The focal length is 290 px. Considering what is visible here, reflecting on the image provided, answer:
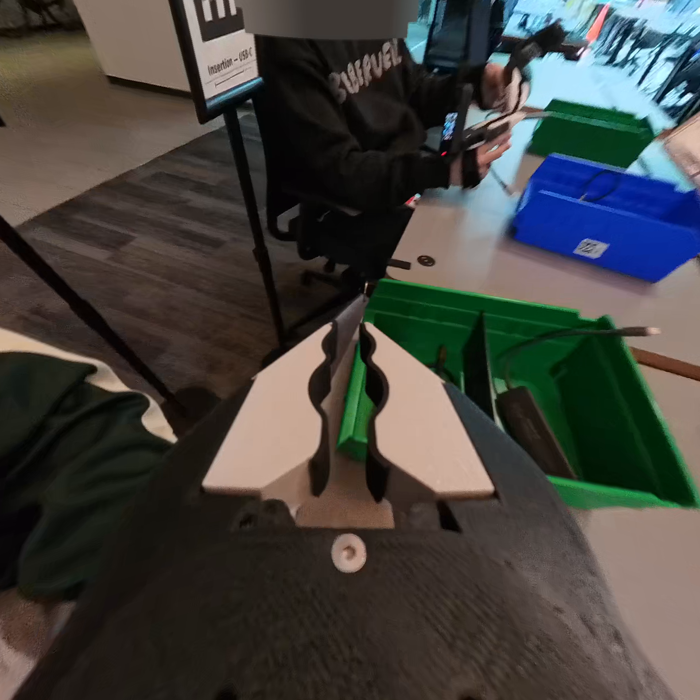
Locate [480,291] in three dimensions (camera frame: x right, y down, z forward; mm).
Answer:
(227, -103, 512)

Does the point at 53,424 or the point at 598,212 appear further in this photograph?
the point at 598,212

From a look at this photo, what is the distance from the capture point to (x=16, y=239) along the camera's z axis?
19.23 inches

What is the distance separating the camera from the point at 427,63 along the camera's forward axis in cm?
320.7

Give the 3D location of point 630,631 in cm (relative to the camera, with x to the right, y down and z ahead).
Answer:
(24.5, 24.6, 25.6)

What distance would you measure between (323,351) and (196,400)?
117.6 cm

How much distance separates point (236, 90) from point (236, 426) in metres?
0.658

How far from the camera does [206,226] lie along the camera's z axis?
1.837 metres

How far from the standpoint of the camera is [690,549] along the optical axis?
29.7cm

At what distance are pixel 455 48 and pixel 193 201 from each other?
331.7 cm

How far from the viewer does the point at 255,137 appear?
2.730 metres

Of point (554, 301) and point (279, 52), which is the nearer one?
point (554, 301)

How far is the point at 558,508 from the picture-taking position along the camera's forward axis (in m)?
0.060

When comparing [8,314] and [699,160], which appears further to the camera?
[8,314]

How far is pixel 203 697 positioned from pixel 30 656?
0.366 metres

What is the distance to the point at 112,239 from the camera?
1.702m

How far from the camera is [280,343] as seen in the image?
1.083m
